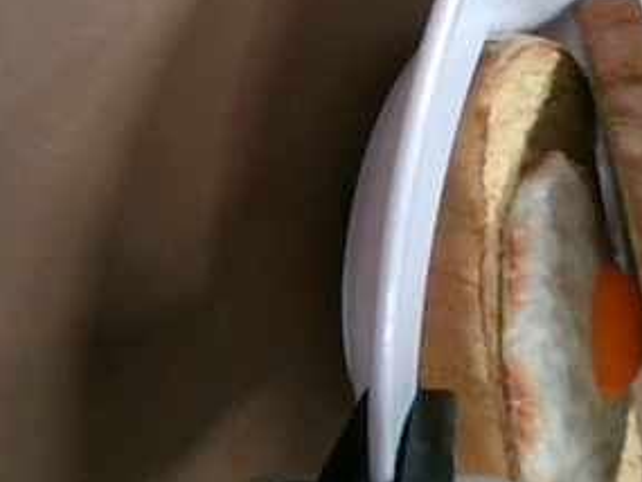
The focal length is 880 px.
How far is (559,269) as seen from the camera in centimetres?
19.6

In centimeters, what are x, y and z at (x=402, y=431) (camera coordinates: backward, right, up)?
(-14.5, 1.4, -3.1)

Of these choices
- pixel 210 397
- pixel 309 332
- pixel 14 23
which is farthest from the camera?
pixel 309 332

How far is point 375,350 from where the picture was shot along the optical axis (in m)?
0.138

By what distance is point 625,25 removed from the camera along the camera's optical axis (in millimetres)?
208

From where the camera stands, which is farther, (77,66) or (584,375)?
(584,375)

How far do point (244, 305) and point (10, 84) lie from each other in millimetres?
68

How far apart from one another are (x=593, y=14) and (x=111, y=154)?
132 mm

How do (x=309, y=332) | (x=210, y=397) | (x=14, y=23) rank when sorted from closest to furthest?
(x=14, y=23) → (x=210, y=397) → (x=309, y=332)

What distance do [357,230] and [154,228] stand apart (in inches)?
1.69

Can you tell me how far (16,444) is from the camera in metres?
0.139

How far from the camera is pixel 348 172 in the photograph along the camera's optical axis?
19.8 centimetres

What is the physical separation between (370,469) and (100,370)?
4.6 cm

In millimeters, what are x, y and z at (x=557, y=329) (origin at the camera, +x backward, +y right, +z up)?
(-195, 53, -20)

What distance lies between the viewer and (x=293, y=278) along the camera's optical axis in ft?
0.618

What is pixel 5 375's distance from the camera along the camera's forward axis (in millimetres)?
135

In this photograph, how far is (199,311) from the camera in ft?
0.545

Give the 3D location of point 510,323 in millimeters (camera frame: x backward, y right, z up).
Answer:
(-188, 41, -18)

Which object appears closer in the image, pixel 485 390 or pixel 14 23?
pixel 14 23

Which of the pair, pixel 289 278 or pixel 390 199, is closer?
pixel 390 199

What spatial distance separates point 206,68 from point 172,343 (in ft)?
0.159

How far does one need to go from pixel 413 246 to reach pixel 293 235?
5.1 cm

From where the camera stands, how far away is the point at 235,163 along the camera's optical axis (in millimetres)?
166
